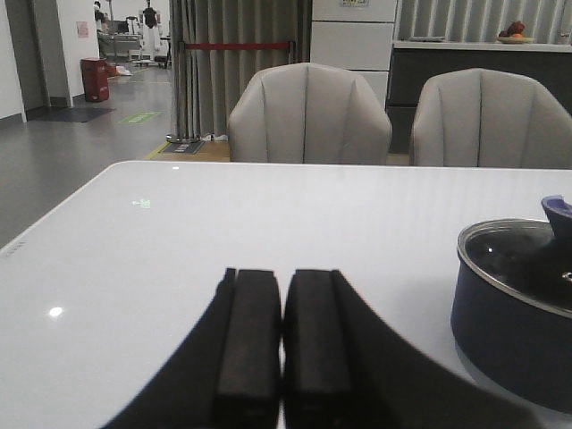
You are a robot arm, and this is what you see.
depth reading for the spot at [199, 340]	0.079 metres.
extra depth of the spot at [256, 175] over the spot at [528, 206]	0.109 metres.
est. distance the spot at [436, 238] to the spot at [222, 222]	0.300 metres.
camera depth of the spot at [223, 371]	0.074 metres.
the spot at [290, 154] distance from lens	1.370 metres.
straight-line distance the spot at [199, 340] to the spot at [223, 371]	0.008 metres.
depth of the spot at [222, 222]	0.631 metres.
